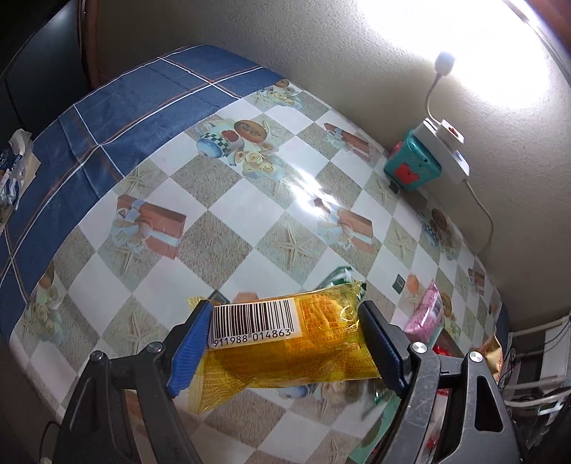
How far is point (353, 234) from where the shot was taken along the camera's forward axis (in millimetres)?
279

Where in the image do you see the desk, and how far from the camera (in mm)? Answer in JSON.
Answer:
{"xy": [160, 286], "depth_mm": 188}

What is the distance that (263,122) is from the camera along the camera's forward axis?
297 mm

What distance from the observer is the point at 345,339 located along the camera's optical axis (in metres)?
0.102

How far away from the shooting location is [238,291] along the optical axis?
0.695 feet

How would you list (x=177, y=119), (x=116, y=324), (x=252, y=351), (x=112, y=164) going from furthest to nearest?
(x=177, y=119) > (x=112, y=164) > (x=116, y=324) > (x=252, y=351)

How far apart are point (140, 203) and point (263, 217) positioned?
14.5 centimetres

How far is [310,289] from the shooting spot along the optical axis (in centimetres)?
23.7

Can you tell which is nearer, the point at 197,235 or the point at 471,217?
the point at 197,235

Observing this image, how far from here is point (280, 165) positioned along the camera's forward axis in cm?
27.8

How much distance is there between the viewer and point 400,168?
1.061ft

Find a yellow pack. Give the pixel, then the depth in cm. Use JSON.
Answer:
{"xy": [285, 349], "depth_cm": 9.6}

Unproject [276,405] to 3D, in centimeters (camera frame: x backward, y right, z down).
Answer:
(-18.3, -0.8, 16.5)

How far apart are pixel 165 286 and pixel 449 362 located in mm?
223

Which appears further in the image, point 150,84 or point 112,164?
point 150,84

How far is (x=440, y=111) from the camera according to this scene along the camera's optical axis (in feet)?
0.829

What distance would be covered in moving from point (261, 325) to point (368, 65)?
42.2 cm

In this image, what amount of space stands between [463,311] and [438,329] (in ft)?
0.515

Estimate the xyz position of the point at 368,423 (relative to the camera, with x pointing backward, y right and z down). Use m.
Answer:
(-0.200, 0.110, 0.231)
